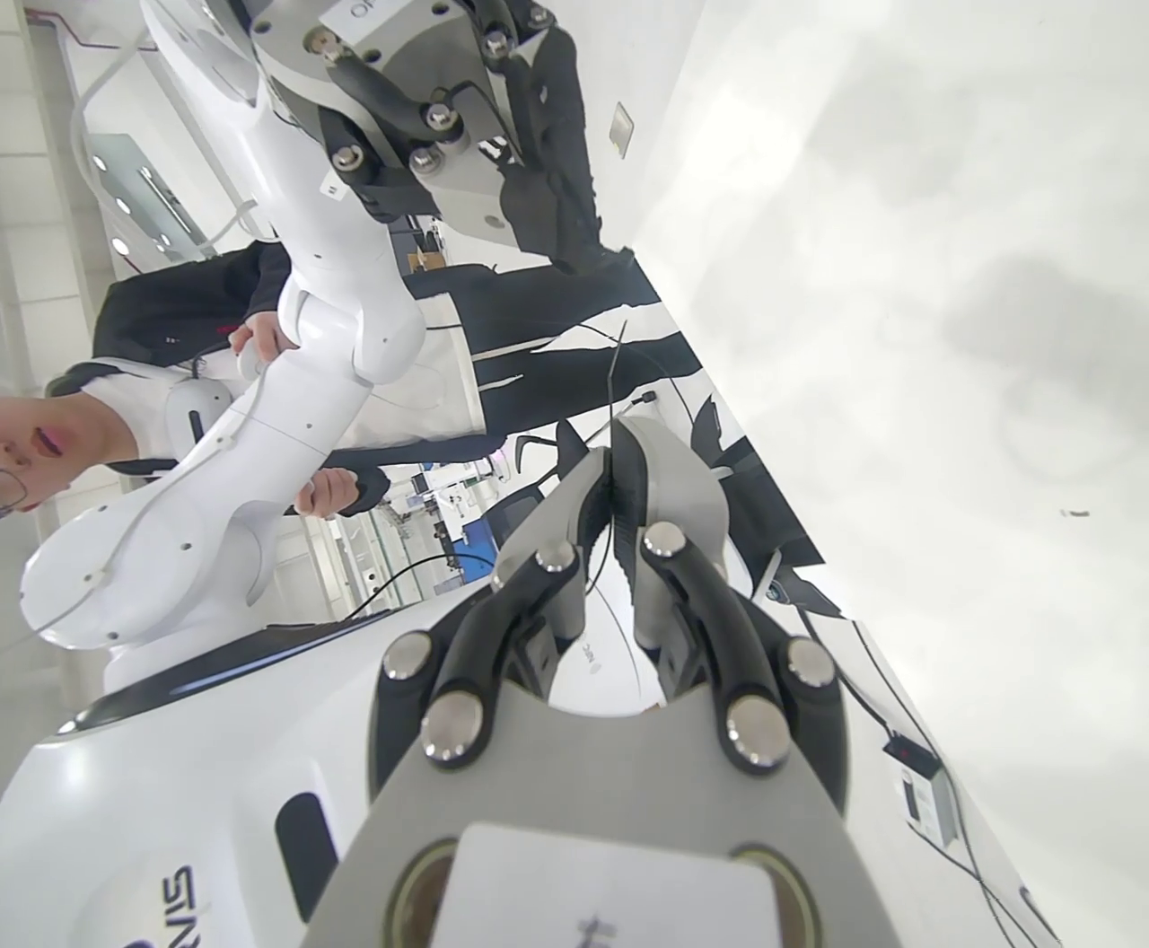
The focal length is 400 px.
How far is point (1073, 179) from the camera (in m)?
0.204
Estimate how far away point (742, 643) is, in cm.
6.7
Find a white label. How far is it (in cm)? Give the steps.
Location: (521, 887)
Edge pixels: (448, 886), (772, 886)
Apparent size = 772 − 448 = 324 px
Real size ≈ 3.5 cm
Depth = focal length × real size / apparent size = 400 × 3.5 / 324 = 4.3 cm
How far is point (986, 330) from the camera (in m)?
0.253
